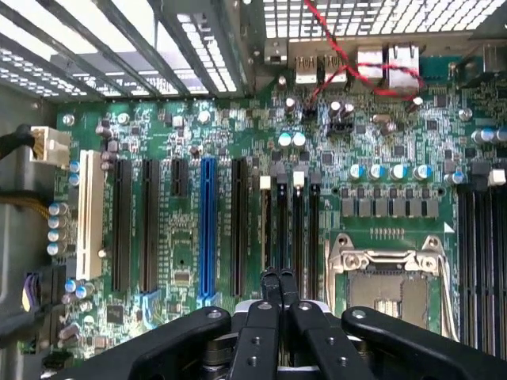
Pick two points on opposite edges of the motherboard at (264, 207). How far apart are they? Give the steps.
Physical span: about 27.9 cm
Endpoints: (50, 219), (473, 197)
Span in pixels = sqrt((473 - 50)^2 + (219 - 197)^2) = 424 px
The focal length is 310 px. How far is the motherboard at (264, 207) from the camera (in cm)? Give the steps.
Distance from the camera = focal length * physical span / span in pixels = 310 * 27.9 / 424 = 20.4 cm
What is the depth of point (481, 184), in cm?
17.9
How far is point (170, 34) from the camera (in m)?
0.133
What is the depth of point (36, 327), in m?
0.167
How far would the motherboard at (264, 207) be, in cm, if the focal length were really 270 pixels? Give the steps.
Distance from the camera = focal length * physical span / span in pixels = 270 * 27.9 / 424 = 17.8 cm
